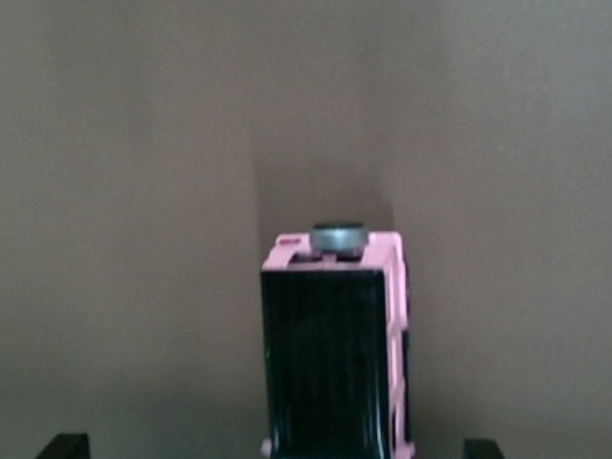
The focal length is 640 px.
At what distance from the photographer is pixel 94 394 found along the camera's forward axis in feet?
0.834

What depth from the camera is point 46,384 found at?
0.257m

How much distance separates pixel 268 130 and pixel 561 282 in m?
0.117

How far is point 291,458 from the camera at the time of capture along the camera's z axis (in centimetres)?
19.0

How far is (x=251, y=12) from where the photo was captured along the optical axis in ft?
0.733

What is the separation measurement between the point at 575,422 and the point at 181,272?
0.153 m

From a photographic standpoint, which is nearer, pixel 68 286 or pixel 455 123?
pixel 455 123

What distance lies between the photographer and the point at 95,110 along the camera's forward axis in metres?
0.238

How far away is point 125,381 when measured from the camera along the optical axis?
0.251 m

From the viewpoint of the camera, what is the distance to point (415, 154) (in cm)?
22.1

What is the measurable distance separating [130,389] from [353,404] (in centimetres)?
10.8

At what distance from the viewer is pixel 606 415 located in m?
0.222

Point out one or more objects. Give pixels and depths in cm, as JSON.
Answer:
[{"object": "jeep", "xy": [337, 382], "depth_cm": 18.2}]

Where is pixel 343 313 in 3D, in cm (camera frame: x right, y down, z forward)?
(1.1, 2.4, 17.9)

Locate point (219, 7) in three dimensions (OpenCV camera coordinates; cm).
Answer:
(-3.1, -7.9, 22.5)

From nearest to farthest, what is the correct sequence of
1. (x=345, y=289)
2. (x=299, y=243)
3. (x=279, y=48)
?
(x=345, y=289)
(x=299, y=243)
(x=279, y=48)

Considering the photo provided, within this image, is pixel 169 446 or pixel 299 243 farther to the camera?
pixel 169 446

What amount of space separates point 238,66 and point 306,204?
55 millimetres
